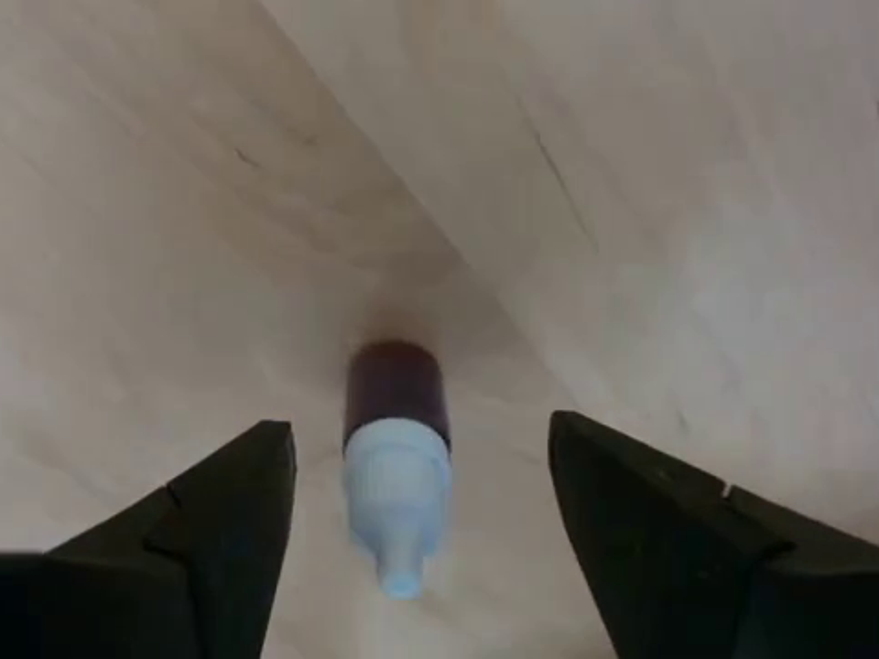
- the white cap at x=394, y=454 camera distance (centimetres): 9.5
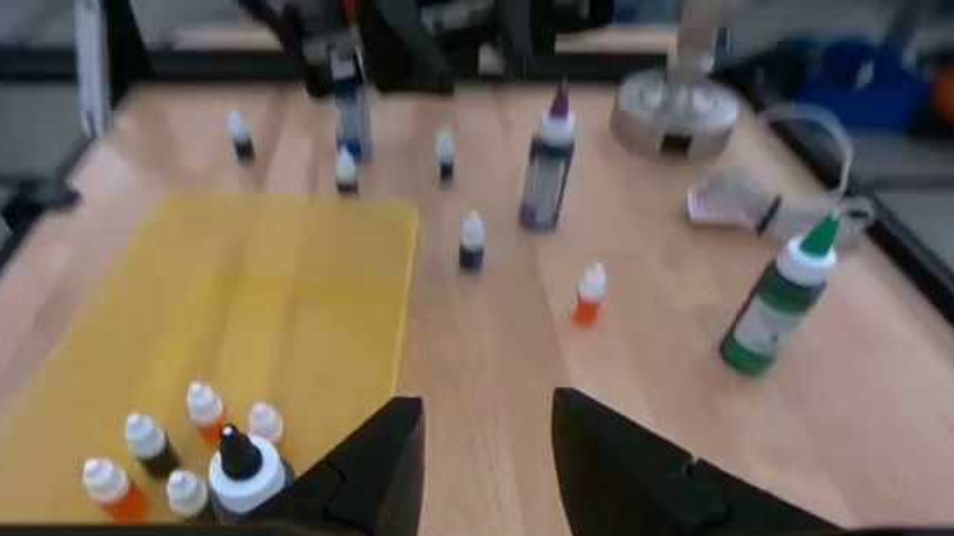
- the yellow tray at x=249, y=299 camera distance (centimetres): 41.2
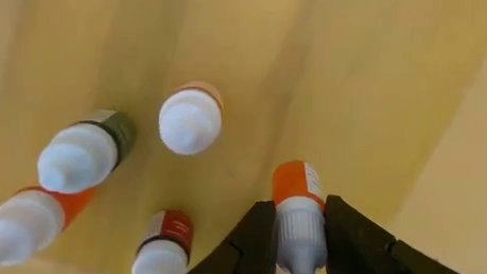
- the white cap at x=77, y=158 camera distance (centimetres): 8.6
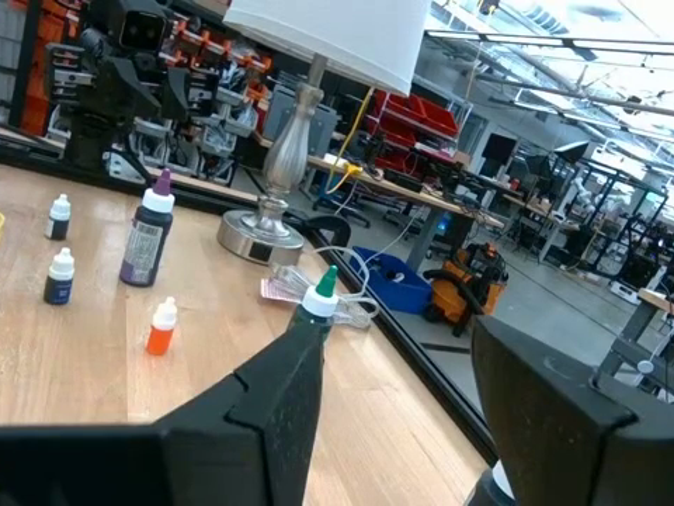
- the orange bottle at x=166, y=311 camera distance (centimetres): 36.1
